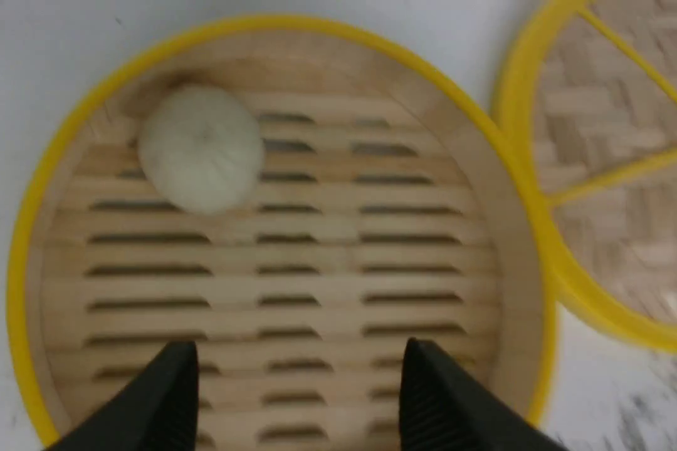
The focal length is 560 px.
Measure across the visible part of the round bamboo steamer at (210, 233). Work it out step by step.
True size ≈ 21.4 cm
Edges: (15, 235), (531, 231)
Apparent size = sqrt((531 - 15)^2 + (235 - 231)^2) = 516 px
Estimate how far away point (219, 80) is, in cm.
26.0
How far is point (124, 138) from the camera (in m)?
0.247
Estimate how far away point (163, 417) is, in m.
0.089
